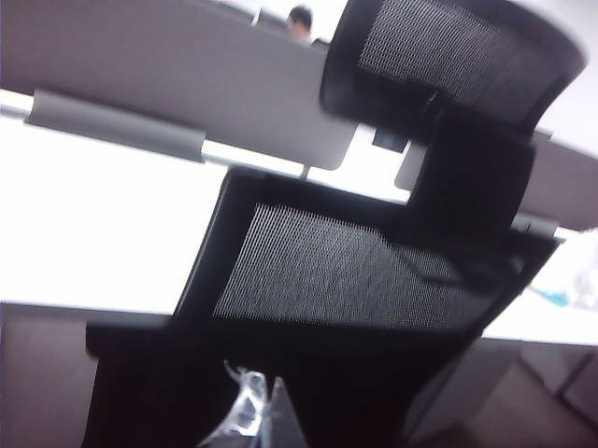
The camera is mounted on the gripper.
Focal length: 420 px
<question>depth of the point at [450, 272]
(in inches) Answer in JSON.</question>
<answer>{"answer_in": 20.8}</answer>
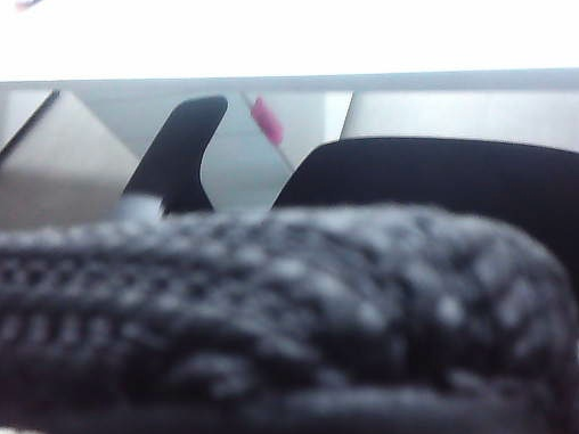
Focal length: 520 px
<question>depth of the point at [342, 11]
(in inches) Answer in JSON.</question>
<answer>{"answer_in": 18.4}</answer>
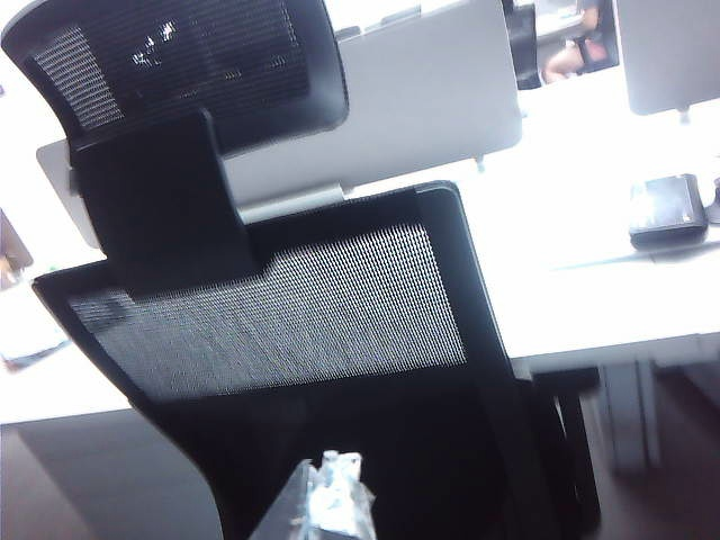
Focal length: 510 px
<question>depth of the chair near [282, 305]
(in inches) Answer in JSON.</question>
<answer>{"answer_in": 18.8}</answer>
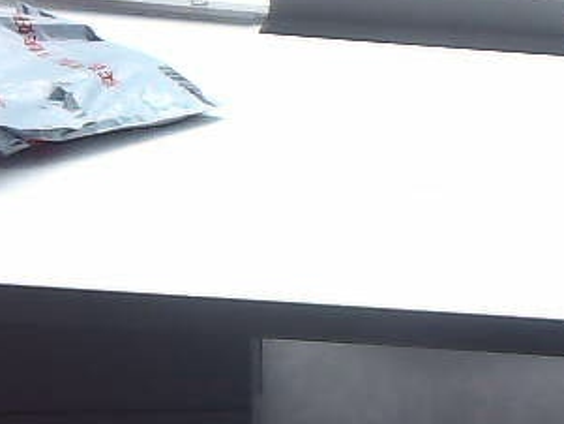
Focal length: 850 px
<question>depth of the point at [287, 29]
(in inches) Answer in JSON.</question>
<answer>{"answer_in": 40.9}</answer>
